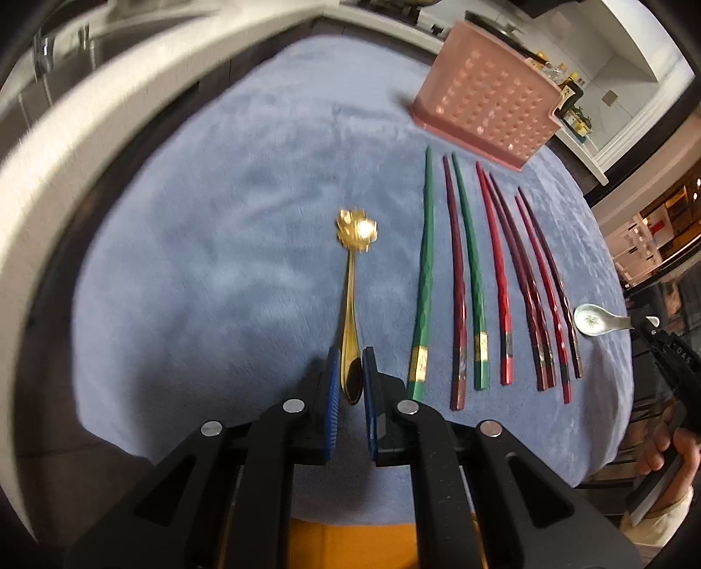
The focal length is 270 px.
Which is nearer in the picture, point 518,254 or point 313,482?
point 313,482

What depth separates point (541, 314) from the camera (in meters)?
0.197

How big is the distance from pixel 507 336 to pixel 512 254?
0.287 ft

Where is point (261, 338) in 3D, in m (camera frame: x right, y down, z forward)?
(-0.046, 0.028, 0.132)

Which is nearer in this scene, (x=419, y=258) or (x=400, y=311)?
(x=400, y=311)

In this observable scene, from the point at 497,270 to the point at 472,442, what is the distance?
17.4 centimetres

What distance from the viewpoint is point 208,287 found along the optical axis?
133mm

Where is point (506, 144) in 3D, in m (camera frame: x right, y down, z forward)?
(0.201, -0.180, 0.272)

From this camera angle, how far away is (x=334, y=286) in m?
0.157

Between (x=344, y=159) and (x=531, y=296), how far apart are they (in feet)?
0.668

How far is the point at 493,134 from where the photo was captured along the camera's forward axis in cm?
26.2

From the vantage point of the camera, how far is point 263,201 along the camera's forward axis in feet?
0.529

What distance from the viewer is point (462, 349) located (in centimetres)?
16.0

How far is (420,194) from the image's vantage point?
209 mm

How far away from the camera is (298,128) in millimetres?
197

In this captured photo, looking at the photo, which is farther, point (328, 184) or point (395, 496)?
point (328, 184)

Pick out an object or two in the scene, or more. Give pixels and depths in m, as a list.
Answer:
- gold spoon (352,280): 0.159 m
- pink perforated utensil basket (490,109): 0.229 m

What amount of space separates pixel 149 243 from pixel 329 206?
0.120 metres
